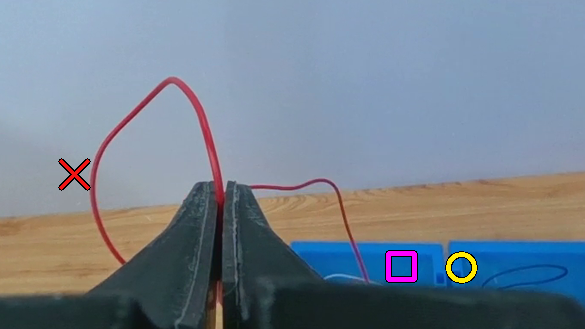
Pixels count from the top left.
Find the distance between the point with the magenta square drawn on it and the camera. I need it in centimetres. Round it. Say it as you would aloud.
Fifty-nine centimetres
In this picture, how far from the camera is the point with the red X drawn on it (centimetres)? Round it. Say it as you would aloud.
Seventy-two centimetres
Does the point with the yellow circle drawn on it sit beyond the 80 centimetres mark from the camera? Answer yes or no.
No
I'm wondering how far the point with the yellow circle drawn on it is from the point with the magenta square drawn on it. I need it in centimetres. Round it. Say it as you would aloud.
Six centimetres
